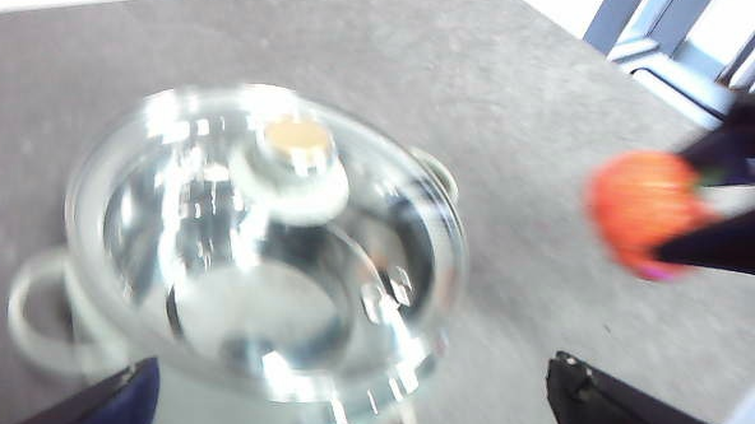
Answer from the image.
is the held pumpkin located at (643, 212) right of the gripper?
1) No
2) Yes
2)
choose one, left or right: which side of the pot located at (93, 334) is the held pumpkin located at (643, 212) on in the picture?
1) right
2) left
1)
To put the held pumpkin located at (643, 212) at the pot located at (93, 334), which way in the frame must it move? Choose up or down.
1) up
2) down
2)
